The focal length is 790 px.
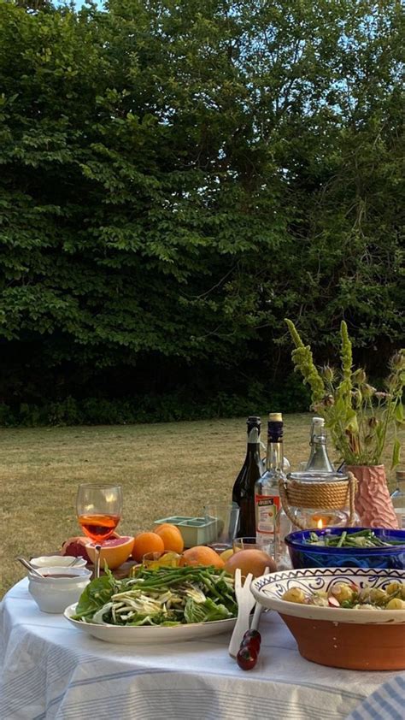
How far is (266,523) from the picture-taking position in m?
1.66

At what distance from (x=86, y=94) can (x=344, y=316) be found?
20.5 ft

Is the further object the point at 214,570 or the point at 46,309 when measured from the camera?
the point at 46,309

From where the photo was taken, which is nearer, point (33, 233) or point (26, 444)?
point (26, 444)

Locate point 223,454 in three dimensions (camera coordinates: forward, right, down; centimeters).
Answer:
(945, 25, 113)

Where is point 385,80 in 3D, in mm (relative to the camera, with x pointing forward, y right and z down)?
(14789, 3446, -5245)

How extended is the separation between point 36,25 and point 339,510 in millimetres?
13569

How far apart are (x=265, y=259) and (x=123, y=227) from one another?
2.71 meters

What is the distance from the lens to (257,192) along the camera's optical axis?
14.4 meters

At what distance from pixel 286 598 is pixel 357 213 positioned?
14028 millimetres

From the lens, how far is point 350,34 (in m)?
14.8

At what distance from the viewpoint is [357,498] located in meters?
1.62

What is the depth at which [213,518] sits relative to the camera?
1936mm

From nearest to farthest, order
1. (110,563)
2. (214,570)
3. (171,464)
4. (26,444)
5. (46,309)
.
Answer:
(214,570)
(110,563)
(171,464)
(26,444)
(46,309)

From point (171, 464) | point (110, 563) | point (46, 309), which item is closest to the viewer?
point (110, 563)

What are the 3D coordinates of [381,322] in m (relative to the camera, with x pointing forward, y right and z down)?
(14.92, 3.40, -0.71)

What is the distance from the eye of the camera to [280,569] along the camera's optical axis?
4.96 feet

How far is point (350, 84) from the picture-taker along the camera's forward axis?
49.3 ft

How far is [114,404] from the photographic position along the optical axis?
14578 millimetres

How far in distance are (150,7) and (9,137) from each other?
4.03m

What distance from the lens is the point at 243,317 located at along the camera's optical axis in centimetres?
1409

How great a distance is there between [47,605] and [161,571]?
0.67 ft
